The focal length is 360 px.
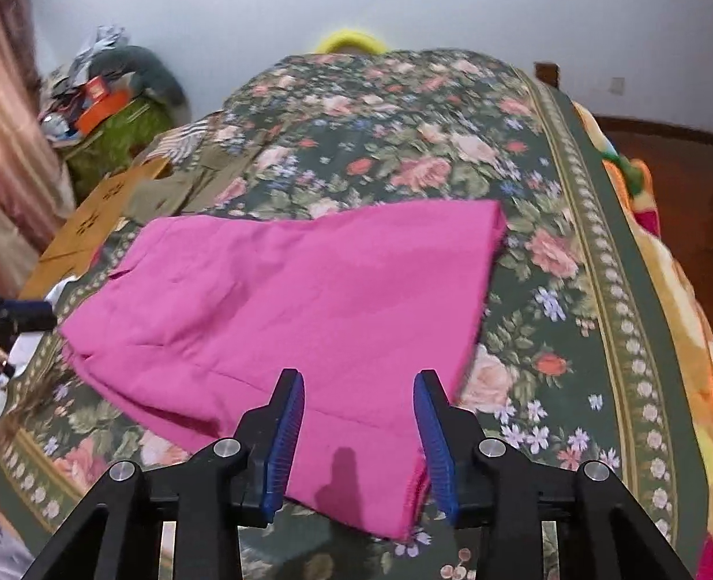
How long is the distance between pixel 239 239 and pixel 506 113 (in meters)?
0.380

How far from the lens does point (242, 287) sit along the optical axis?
0.272m

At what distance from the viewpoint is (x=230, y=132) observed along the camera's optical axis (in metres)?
0.686

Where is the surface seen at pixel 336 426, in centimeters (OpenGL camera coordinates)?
(-1.1, -7.1, -17.7)

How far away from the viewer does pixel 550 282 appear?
0.249m

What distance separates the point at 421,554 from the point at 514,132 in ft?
1.440

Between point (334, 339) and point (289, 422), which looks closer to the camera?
point (289, 422)

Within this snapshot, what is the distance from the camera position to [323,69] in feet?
2.304

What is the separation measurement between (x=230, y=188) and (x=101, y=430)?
346 millimetres

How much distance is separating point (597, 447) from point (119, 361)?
30.0cm

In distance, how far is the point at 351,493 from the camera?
0.144 m

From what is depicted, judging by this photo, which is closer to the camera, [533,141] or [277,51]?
[533,141]

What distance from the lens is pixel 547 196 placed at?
1.047ft

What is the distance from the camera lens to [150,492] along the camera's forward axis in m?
0.060

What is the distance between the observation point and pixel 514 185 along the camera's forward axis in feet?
1.101

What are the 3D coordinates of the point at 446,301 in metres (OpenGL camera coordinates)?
(0.062, -0.008, -0.242)

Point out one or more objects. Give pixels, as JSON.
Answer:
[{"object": "gold patterned band", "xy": [620, 315]}]
